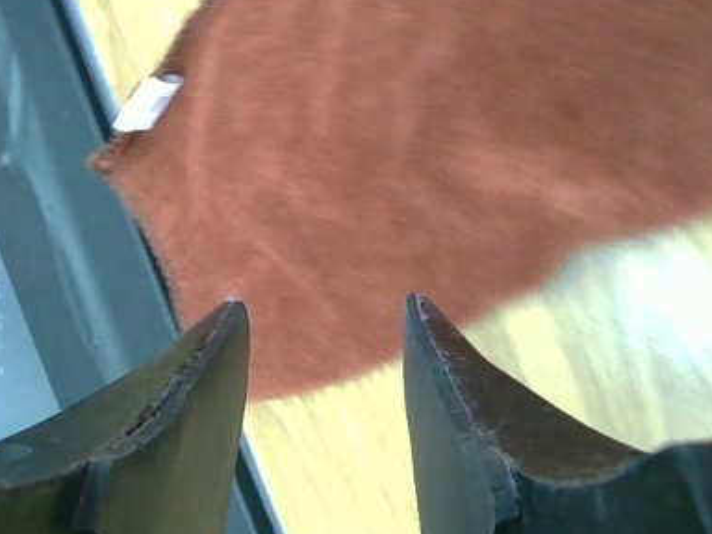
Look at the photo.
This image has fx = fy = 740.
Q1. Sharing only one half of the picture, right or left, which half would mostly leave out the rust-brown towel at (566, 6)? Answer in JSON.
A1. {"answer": "left"}

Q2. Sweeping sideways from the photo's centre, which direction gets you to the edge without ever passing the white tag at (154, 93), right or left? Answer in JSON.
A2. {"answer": "right"}

